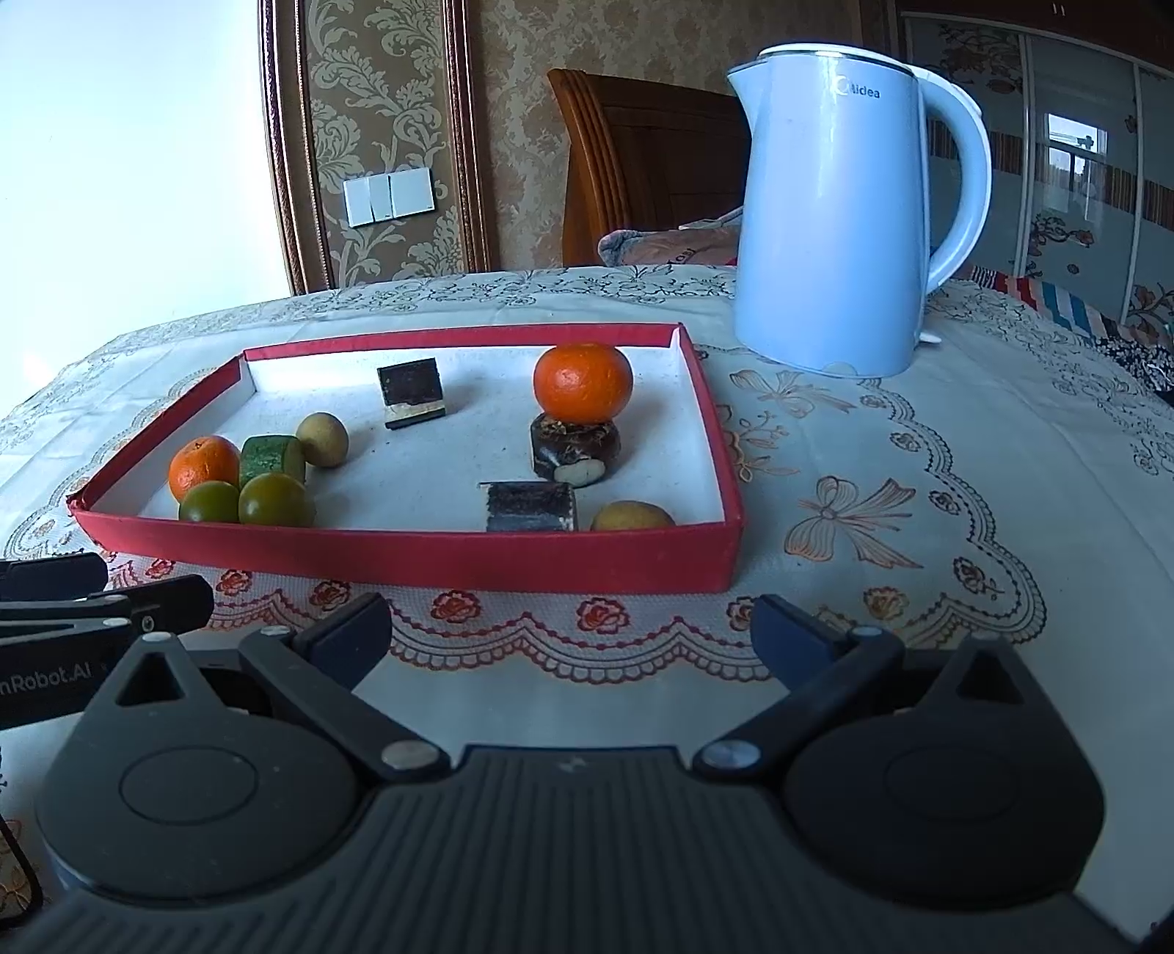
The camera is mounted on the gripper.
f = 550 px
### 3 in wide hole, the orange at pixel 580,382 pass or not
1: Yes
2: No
1

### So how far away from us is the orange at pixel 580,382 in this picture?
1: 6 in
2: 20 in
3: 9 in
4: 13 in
3

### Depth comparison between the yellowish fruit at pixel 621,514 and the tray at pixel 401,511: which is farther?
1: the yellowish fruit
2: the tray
2

